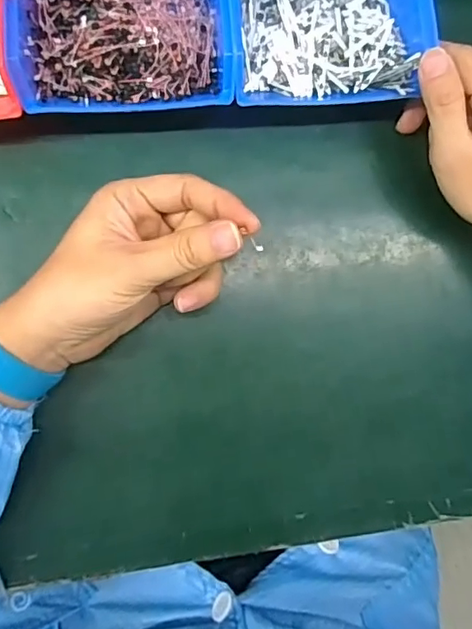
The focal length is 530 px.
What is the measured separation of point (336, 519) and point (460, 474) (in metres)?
0.088

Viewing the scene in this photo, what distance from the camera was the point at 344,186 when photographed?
0.349 m

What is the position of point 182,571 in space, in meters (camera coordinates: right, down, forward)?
(-0.041, 0.200, 0.452)

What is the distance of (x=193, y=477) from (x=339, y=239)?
7.01 inches

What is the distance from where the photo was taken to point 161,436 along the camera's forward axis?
0.341 meters

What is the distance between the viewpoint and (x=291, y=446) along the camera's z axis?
0.353 meters

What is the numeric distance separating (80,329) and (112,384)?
67 mm

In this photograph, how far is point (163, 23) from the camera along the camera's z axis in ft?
1.008

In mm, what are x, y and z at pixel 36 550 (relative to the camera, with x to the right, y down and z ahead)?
(-116, 135, 337)

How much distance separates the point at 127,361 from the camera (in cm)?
33.5

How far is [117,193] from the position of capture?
0.906 ft

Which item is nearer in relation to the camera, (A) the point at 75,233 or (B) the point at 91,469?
(A) the point at 75,233

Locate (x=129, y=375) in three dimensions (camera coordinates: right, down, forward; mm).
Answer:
(-65, 36, 336)

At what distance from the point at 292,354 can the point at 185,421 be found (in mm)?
79

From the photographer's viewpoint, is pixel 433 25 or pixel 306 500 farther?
pixel 306 500

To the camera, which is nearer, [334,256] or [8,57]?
[8,57]

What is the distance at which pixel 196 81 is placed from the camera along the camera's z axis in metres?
0.309

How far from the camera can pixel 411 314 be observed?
35.2 cm

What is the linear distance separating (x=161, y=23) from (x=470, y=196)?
0.217m

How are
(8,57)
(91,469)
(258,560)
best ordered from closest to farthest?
(8,57) < (91,469) < (258,560)

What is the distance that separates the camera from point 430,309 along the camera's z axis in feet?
1.157

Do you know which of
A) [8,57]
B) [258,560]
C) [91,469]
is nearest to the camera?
[8,57]

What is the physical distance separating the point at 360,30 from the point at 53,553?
36.4 cm
